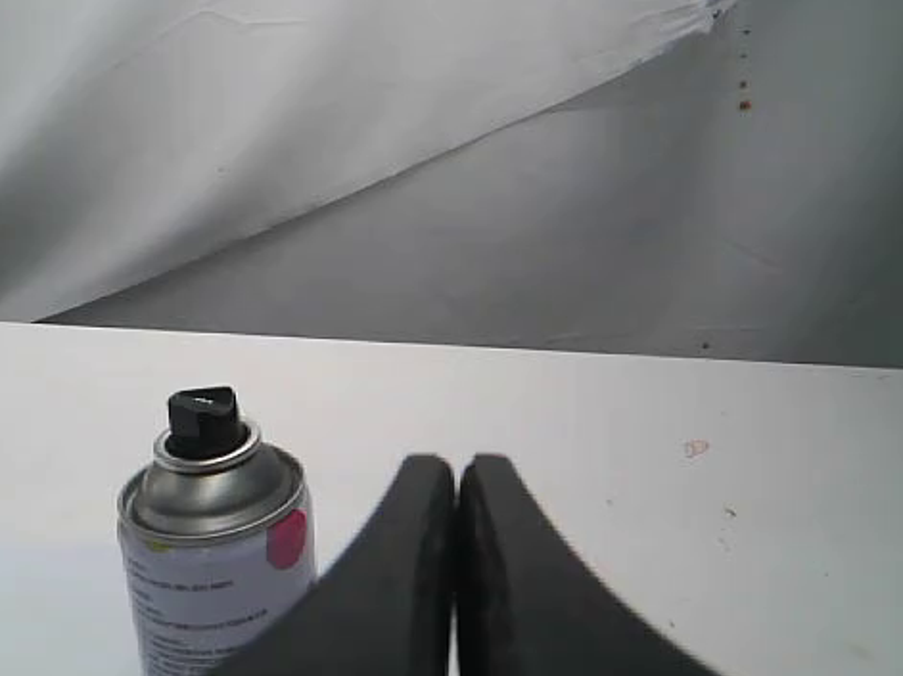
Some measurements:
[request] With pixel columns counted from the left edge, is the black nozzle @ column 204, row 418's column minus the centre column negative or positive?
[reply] negative
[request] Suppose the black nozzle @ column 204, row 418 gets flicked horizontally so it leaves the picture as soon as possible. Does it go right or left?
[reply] left
